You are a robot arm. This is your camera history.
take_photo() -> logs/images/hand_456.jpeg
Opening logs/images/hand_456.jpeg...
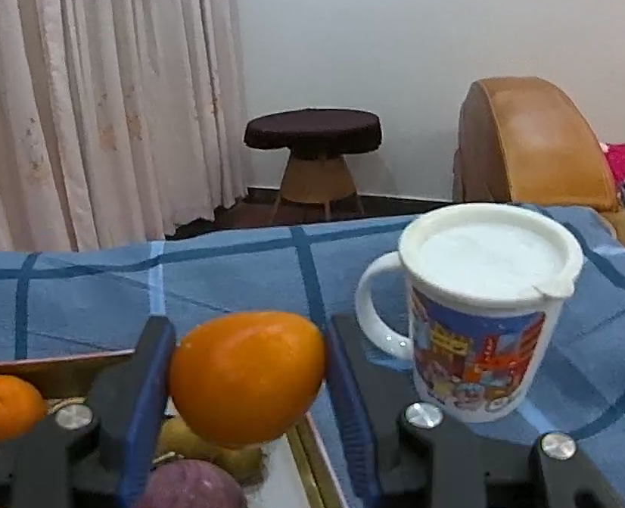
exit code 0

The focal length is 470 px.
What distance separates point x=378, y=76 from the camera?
~2293 mm
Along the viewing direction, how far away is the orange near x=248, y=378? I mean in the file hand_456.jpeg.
~102 mm
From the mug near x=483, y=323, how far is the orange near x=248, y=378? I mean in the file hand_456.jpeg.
~138 mm
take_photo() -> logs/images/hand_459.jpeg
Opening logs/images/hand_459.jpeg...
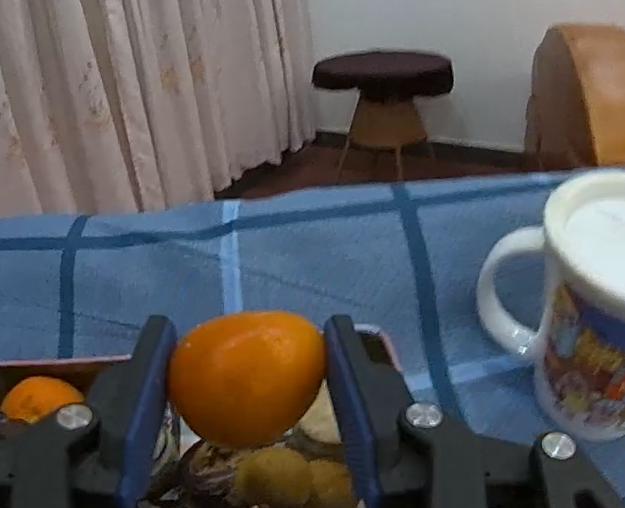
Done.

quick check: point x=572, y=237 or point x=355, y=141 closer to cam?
point x=572, y=237
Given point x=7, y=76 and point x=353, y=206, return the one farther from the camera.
point x=7, y=76
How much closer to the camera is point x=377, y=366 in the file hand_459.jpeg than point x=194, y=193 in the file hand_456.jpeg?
2112 mm
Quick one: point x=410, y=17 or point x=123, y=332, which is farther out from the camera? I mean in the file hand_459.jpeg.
point x=410, y=17
